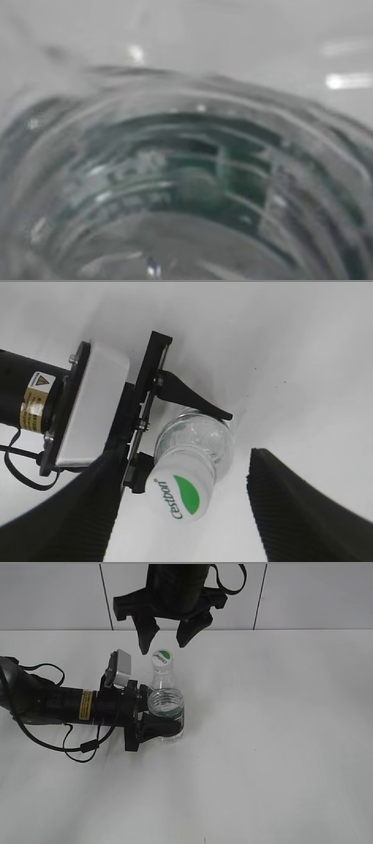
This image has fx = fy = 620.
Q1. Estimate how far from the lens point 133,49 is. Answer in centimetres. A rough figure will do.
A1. 27 cm.

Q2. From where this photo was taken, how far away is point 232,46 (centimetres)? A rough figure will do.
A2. 28 cm.

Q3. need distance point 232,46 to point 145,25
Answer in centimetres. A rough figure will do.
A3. 4 cm.

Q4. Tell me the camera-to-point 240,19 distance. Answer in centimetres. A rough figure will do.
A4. 29 cm.

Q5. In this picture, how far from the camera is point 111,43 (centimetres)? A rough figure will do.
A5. 27 cm.

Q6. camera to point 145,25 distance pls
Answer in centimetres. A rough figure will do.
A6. 28 cm.

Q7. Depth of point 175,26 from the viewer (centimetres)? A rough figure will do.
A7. 28 cm.

